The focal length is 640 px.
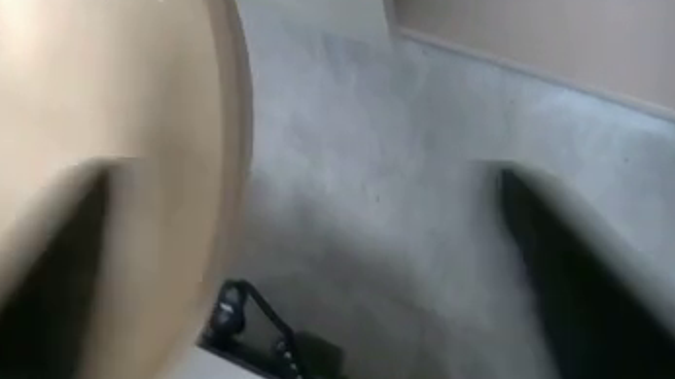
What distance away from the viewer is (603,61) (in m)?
0.534

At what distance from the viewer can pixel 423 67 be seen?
0.685 metres

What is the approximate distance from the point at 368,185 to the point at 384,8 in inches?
9.38

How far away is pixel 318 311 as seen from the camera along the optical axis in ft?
2.249

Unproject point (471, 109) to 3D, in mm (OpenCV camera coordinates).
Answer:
(135, -82, 675)

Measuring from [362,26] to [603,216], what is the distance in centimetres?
30.8

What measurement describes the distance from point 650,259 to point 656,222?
3.6cm

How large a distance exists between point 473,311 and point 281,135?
27.6cm

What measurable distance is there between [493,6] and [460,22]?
0.029m

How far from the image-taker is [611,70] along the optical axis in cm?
53.3

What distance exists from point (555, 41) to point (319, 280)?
12.95 inches

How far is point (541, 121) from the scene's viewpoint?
664mm

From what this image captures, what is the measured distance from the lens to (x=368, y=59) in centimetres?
69.6

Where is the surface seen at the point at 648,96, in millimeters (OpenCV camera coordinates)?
(242, -73, 529)

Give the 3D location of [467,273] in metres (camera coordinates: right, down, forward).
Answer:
(0.130, 0.085, 0.664)

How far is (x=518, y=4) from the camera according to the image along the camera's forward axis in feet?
1.788

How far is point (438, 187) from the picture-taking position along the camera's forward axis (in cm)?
67.4

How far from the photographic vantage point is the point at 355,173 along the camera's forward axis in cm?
68.9
